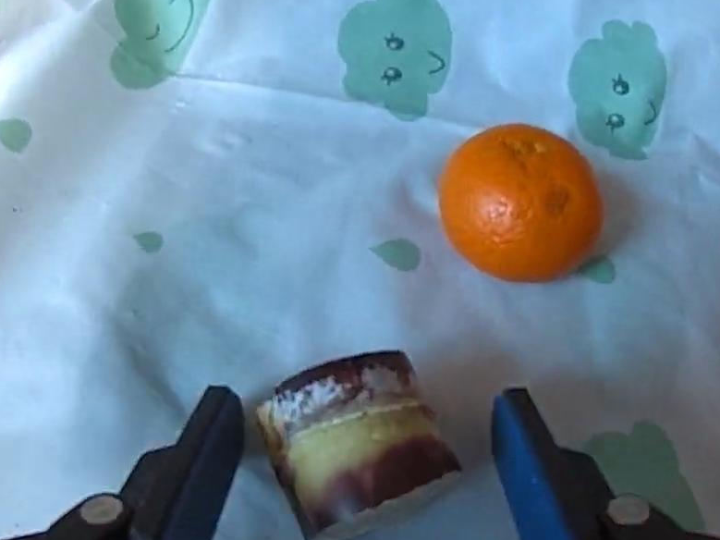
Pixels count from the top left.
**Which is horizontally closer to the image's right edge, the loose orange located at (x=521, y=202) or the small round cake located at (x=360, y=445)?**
The loose orange

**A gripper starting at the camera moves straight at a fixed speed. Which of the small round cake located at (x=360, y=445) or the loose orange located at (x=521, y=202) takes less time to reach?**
The small round cake

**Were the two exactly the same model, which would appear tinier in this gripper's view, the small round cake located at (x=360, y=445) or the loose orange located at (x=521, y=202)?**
The loose orange

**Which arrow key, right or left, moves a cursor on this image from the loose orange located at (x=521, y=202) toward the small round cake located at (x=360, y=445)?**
Left

